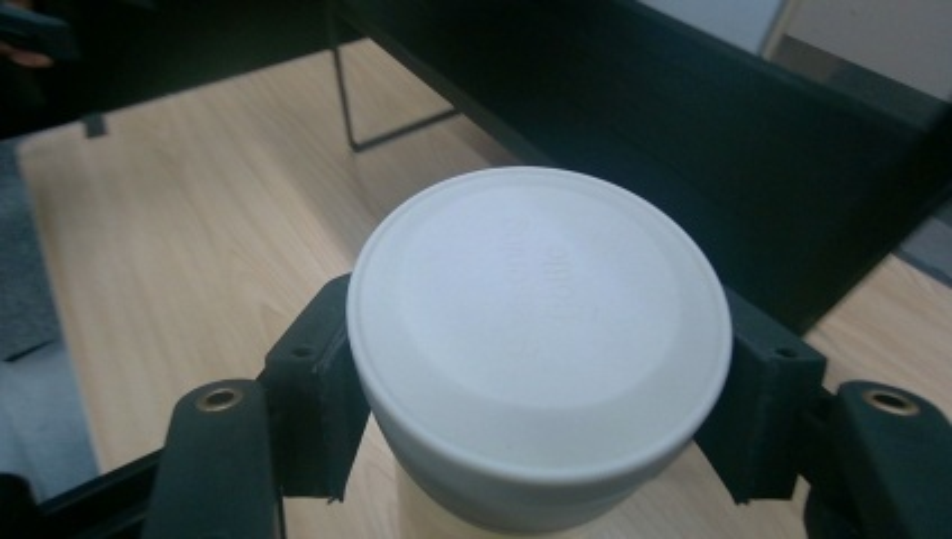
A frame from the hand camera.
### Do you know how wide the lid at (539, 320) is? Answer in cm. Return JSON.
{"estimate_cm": 6.5}

